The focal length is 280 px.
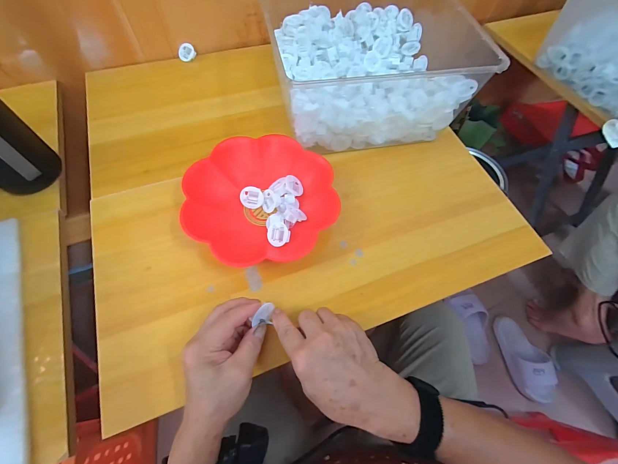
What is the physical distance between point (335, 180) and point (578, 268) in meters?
0.682

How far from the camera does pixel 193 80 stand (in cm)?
53.2

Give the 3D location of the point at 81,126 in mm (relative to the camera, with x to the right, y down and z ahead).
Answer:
(-393, -182, 484)

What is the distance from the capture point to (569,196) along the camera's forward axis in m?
1.022

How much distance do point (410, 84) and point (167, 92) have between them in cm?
43.0

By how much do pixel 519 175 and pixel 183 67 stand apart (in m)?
1.201

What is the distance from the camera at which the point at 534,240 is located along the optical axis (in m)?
0.405

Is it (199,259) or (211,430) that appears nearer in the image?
(211,430)

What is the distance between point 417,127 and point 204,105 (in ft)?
1.211

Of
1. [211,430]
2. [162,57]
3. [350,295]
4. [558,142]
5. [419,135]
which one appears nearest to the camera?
[211,430]

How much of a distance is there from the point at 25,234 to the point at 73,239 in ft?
0.164

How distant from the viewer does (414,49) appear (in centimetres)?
51.3

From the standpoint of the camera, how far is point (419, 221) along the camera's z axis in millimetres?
412

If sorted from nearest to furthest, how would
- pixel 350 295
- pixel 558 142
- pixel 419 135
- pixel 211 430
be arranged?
pixel 211 430, pixel 350 295, pixel 419 135, pixel 558 142

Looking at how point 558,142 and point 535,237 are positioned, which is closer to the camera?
point 535,237

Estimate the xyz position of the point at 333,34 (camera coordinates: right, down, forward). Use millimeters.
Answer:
(43, -346, 490)

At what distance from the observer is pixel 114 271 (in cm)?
34.4

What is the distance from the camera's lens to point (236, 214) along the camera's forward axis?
39.0 centimetres

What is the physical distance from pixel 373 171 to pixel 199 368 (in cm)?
35.9

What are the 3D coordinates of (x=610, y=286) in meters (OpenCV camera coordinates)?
(0.674, 0.121, 0.624)

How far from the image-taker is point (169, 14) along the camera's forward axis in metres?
0.499

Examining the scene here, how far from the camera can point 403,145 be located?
486mm

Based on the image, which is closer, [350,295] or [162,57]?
[350,295]
